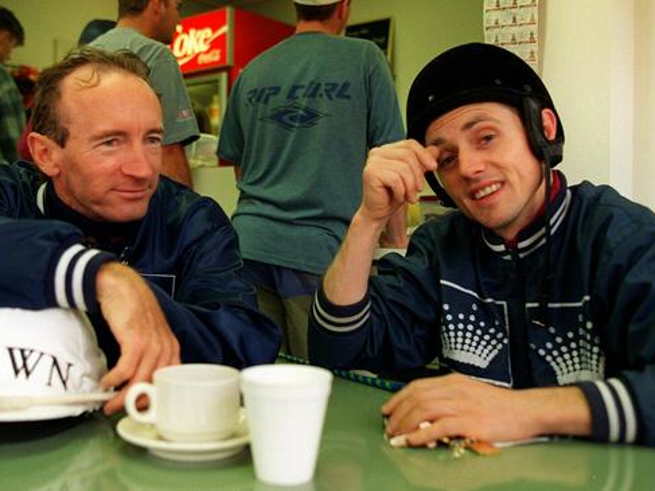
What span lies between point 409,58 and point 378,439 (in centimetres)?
548

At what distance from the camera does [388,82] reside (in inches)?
87.3

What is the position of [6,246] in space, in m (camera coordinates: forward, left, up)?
(0.97, 0.41, 0.00)

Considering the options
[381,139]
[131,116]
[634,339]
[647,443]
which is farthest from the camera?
[381,139]

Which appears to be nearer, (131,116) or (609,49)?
(131,116)

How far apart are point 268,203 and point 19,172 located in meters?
0.89

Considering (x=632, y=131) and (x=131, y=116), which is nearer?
(x=131, y=116)

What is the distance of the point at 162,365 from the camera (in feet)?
3.09

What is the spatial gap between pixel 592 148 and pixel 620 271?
750 mm

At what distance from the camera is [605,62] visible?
1810 mm

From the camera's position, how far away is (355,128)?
2198 mm

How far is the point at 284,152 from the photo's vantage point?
7.30ft

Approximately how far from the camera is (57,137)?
1.37 m

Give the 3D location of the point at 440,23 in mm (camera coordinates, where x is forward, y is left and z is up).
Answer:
(5891, -858, 1689)

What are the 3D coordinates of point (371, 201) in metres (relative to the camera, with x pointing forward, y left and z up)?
(1.31, -0.08, 0.08)

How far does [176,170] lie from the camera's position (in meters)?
2.29

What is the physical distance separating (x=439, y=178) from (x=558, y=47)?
70cm

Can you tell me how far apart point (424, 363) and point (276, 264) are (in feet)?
2.47

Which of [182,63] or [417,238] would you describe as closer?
[417,238]

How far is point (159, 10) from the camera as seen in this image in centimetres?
241

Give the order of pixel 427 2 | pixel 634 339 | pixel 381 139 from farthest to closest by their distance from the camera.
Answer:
pixel 427 2
pixel 381 139
pixel 634 339

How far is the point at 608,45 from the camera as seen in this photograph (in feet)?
5.91

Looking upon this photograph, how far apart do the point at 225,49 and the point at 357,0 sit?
1.19 metres
